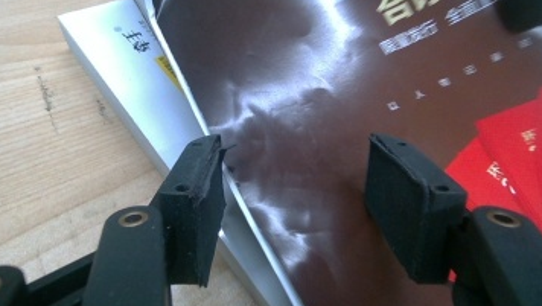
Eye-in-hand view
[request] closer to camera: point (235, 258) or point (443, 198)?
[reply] point (443, 198)
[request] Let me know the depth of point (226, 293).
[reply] ~12.3cm
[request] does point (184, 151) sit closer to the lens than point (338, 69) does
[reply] yes
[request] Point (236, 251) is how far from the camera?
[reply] ~11.3cm
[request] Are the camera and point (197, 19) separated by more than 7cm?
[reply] yes
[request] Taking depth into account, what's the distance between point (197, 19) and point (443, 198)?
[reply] ~11.7cm
